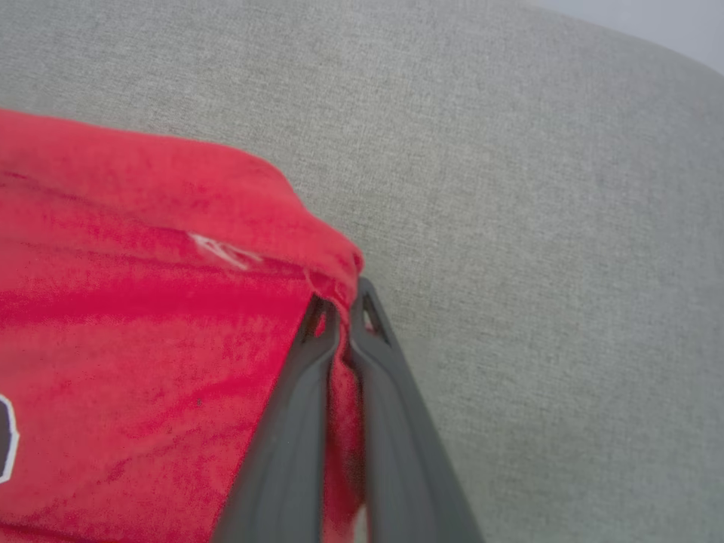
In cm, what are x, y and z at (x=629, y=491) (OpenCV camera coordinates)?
(12.7, 10.4, 17.7)

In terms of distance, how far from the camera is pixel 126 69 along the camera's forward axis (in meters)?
0.201

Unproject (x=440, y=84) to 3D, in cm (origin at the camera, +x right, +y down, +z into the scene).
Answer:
(4.7, -11.4, 22.6)

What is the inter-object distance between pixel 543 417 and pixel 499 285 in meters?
0.065

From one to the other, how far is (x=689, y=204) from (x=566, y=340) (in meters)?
0.129

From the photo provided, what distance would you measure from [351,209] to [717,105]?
11.18 inches

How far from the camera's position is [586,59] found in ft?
0.839

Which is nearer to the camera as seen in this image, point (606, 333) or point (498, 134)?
point (606, 333)

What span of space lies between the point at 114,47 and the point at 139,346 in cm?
18.0

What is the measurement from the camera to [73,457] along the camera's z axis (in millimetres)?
145

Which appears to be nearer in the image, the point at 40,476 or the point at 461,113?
the point at 40,476

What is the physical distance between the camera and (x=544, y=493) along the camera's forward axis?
17.0cm

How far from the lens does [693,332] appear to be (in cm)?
20.4

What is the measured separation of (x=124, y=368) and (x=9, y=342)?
2.15 inches

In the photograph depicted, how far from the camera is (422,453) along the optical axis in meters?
0.062

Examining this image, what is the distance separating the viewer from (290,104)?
8.13 inches

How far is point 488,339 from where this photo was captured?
0.604 ft

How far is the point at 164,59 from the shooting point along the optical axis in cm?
20.6

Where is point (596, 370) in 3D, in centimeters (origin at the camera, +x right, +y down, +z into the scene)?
(11.6, 4.9, 18.8)

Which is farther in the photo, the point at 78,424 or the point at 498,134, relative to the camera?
the point at 498,134

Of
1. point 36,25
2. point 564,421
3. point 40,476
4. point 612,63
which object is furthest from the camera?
point 612,63

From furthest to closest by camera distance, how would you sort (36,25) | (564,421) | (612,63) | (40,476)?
(612,63) → (36,25) → (564,421) → (40,476)

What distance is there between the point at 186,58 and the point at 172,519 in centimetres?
23.8
